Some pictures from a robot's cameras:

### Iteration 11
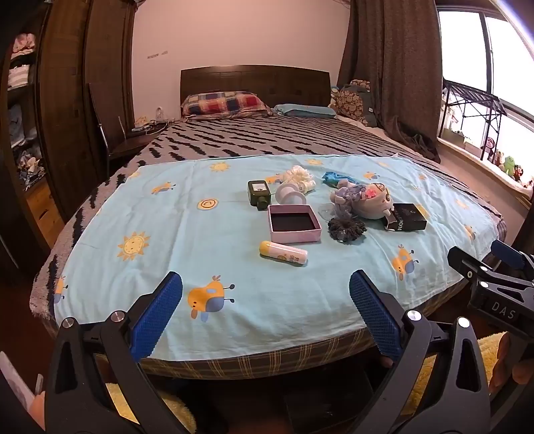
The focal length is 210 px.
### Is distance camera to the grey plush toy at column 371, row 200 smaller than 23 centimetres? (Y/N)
N


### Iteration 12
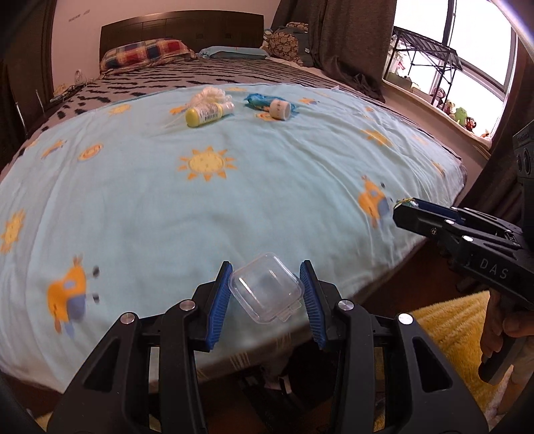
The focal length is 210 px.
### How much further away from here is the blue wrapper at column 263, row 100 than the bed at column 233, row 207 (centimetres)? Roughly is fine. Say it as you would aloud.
sixteen centimetres

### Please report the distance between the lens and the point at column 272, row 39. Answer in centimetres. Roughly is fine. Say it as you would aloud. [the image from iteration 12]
one hundred thirty-seven centimetres

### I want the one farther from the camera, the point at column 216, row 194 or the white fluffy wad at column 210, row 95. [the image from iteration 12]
the white fluffy wad at column 210, row 95

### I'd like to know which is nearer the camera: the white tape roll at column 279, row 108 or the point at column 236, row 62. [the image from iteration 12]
the white tape roll at column 279, row 108

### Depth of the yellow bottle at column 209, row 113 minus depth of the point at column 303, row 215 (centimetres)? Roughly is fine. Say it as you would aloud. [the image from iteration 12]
ten centimetres

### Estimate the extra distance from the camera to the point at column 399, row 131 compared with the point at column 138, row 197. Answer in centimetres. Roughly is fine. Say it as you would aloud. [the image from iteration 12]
twenty-five centimetres

